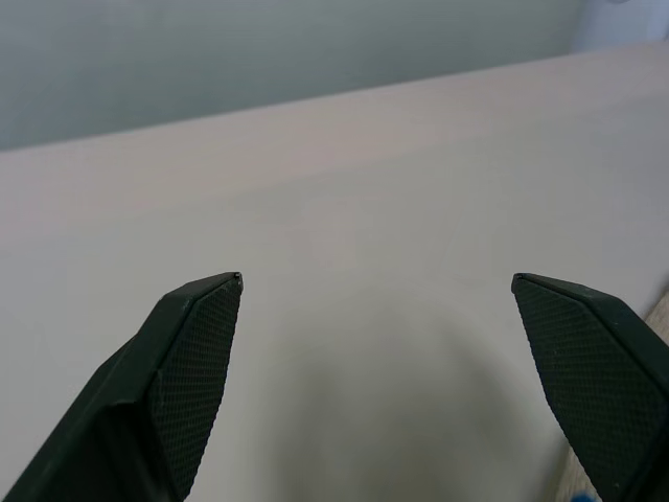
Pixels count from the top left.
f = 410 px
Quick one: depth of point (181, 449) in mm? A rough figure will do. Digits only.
67

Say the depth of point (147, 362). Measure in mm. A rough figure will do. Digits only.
62

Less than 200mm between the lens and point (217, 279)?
yes

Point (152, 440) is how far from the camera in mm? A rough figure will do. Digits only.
60

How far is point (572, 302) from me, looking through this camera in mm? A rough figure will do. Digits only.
78

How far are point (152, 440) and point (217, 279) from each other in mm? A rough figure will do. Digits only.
39

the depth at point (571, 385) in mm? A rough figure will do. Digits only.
78

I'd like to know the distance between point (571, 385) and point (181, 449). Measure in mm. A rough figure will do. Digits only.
72

